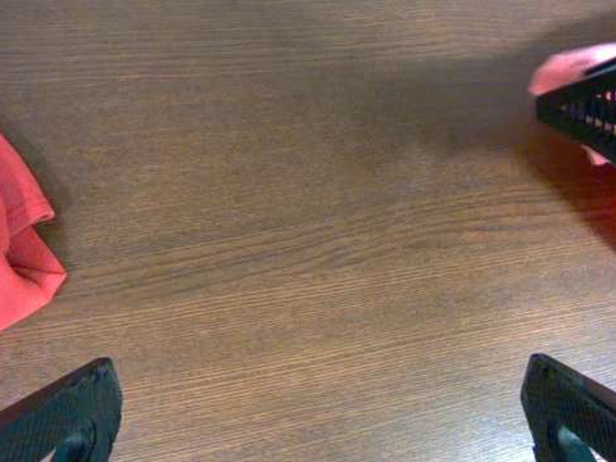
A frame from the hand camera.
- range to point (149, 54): 33.7 centimeters.
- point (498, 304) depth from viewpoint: 30.5 centimeters.
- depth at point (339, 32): 36.4 centimeters.
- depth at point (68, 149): 30.7 centimeters.
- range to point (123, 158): 30.9 centimeters.
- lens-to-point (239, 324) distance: 28.3 centimeters.
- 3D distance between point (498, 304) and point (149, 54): 33.5 centimeters.
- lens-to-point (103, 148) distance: 31.0 centimeters.
